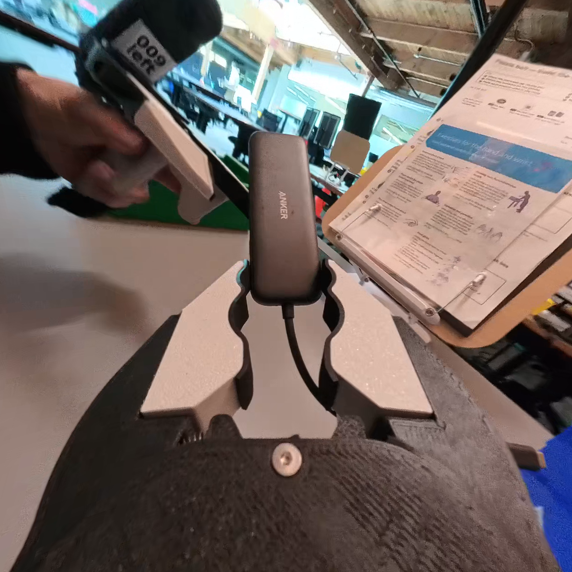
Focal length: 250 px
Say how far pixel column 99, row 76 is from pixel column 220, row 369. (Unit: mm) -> 185 millimetres
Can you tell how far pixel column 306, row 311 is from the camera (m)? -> 0.411 metres
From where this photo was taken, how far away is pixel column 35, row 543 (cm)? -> 4.3 centimetres
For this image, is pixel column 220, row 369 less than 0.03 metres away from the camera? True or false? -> False
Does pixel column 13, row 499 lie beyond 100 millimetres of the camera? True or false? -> True
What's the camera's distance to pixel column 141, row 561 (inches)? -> 1.5 inches
